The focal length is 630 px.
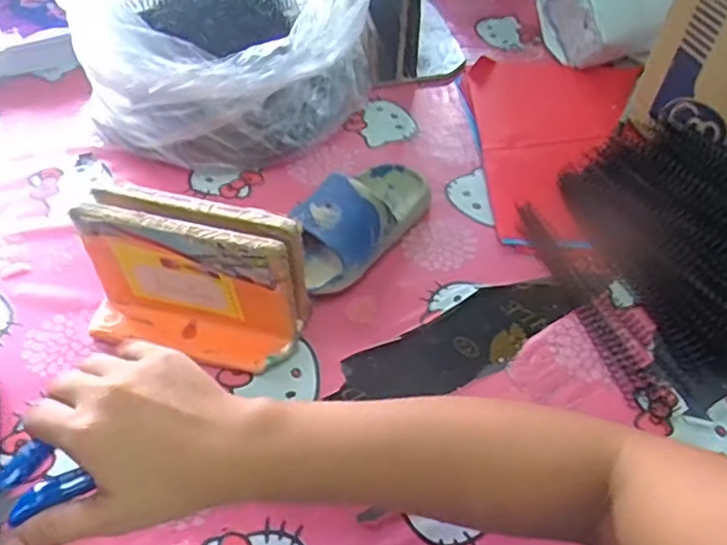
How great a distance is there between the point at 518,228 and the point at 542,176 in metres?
0.065

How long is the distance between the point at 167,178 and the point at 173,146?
0.112 feet

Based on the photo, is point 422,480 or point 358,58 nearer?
point 422,480

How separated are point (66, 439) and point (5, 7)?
0.698 m

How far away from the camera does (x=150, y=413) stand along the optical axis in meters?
0.310

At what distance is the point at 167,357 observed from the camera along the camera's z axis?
1.127 feet

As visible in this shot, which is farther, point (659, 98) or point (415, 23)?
point (415, 23)

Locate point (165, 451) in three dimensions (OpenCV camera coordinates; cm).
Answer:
(-9.6, 8.7, 30.7)

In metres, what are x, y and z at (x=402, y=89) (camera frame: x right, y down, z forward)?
(0.046, -0.216, 0.746)

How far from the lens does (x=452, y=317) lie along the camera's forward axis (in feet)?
1.682

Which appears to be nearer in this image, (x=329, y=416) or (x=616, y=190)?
(x=329, y=416)

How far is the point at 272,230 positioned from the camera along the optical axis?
16.95 inches

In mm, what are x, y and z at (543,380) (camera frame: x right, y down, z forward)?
(136, 82, 480)

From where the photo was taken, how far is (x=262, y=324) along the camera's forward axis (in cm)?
49.1

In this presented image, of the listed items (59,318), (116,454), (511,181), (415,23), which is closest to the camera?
(116,454)

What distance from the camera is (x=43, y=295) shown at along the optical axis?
0.531 meters

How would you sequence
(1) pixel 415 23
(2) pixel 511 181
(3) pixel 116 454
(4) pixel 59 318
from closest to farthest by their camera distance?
(3) pixel 116 454
(4) pixel 59 318
(2) pixel 511 181
(1) pixel 415 23

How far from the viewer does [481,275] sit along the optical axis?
21.37 inches

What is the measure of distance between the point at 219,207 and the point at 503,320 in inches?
9.45

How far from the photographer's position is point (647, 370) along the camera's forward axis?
482mm

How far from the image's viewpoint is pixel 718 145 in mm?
558

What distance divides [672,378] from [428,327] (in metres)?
0.185

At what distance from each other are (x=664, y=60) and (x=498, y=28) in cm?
26.9
